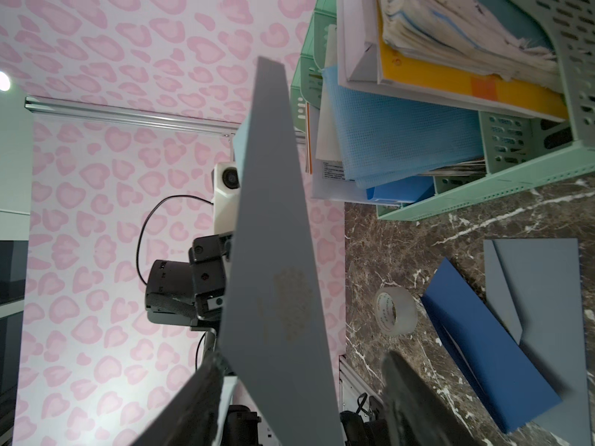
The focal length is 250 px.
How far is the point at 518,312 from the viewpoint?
0.336 m

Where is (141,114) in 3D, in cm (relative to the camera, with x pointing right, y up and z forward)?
(-46.6, 30.3, 75.8)

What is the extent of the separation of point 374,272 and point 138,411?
79.4 centimetres

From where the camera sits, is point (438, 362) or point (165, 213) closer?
point (438, 362)

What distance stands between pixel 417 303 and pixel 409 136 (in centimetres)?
35.8

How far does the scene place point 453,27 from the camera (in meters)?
0.198

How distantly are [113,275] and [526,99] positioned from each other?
964mm

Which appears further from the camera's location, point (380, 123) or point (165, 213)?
point (165, 213)

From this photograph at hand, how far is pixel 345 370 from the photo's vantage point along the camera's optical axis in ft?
2.801

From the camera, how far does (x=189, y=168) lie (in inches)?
32.15

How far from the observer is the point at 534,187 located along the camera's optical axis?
0.321 metres

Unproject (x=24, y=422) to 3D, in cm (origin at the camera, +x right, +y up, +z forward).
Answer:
(-73.0, -49.8, 67.8)

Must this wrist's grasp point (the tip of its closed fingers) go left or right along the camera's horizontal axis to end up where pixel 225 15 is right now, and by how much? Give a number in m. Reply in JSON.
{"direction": "left", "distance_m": 0.133}

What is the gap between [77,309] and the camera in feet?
2.380

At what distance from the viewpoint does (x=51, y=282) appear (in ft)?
2.337

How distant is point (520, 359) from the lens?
1.070ft

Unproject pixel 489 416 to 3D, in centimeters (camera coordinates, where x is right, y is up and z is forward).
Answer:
(29.4, -27.7, 37.6)

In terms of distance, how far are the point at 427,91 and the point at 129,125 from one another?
858 mm

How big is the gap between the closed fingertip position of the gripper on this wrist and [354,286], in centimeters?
74.7

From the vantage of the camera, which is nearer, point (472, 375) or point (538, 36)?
point (538, 36)

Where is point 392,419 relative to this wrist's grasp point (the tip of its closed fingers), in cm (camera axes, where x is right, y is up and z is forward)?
(3.0, -1.2, -1.0)

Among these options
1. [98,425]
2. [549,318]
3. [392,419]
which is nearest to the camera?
[392,419]

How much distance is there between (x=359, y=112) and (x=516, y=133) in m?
0.210

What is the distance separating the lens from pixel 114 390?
0.735 m

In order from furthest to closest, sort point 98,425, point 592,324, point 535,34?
point 98,425 > point 592,324 > point 535,34

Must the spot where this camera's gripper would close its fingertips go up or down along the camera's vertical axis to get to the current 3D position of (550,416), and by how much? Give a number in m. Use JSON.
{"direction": "down", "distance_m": 0.172}
